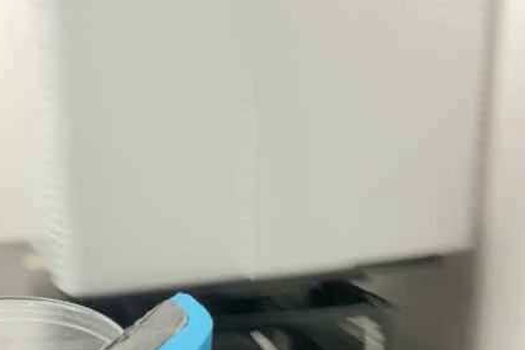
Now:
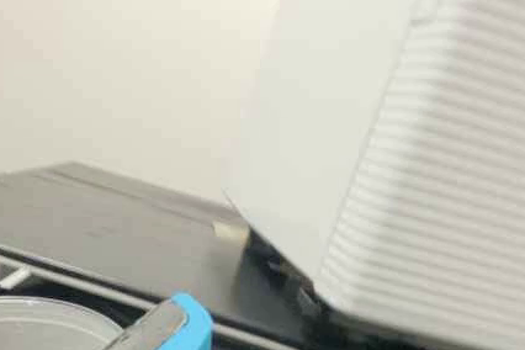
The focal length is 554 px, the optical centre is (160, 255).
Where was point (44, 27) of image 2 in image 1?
out of view
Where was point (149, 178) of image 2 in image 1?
out of view
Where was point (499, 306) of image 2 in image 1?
[191, 245]
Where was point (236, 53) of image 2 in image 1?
[6, 94]
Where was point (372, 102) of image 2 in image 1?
[32, 119]
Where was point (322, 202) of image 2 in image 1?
[42, 212]
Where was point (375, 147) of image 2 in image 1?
[41, 155]
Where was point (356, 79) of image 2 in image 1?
[24, 102]
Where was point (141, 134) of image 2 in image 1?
out of view
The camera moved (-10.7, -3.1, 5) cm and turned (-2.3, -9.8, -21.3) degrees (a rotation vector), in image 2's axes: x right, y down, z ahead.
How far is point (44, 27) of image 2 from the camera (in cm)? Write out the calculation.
In image 1: out of view, so can't triangulate
Depth ≈ 101.0 cm
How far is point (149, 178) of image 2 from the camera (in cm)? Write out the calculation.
In image 1: out of view, so can't triangulate
Depth ≈ 105.0 cm
